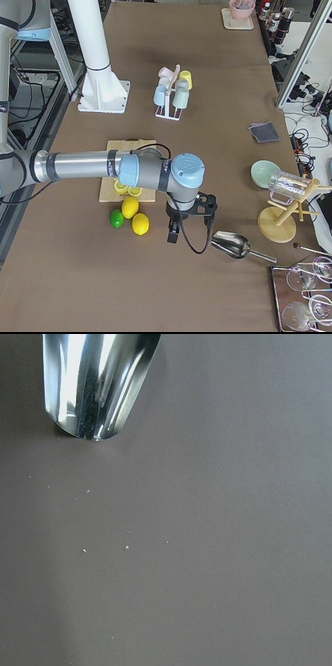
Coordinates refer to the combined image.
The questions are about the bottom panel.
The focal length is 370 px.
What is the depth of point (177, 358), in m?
0.337
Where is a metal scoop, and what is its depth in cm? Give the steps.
Pixel: (98, 381)
Edge pixels: (44, 387), (141, 387)
Size in pixels = 141 − 44 = 97 px
Real size ≈ 8.0 cm
Distance = focal length × real size ÷ size in pixels = 370 × 8.0 ÷ 97 = 30.5 cm
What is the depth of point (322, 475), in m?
0.355
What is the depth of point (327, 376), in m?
0.348
